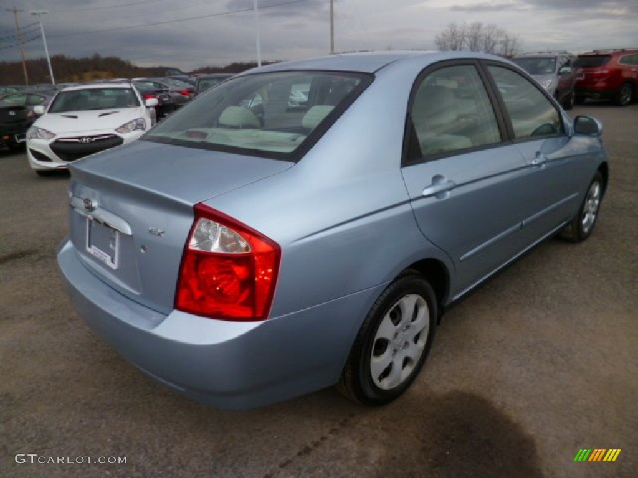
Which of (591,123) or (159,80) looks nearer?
(591,123)

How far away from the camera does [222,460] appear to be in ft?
6.58

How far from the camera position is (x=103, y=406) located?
91.7 inches

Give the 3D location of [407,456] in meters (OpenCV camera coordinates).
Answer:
(0.36, 0.90, 2.00)

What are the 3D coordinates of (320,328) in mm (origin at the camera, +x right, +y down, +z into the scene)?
(6, 334, 1813)

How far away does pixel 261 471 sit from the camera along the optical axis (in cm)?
195

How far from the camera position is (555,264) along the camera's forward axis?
3.91 metres

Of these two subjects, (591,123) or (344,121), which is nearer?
(344,121)

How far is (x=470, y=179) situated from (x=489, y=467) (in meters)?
1.32

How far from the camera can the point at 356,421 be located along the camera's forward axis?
2.22m

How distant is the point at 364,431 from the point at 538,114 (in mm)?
2453

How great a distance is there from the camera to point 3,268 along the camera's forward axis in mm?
4027

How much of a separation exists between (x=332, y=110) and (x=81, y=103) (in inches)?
309

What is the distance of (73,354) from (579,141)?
377cm

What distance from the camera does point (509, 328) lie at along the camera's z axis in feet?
9.75

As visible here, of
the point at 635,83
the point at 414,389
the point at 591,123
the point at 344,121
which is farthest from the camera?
the point at 635,83

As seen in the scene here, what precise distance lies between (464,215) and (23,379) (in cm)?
243

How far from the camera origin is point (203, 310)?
169cm

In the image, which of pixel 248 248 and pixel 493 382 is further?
pixel 493 382

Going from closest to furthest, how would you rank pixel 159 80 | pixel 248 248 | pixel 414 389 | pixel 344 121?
pixel 248 248 → pixel 344 121 → pixel 414 389 → pixel 159 80

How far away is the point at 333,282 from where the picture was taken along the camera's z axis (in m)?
1.79

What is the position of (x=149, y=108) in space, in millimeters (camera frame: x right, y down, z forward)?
(-3075, -2364, 8797)

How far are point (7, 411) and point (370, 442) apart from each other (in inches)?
67.4
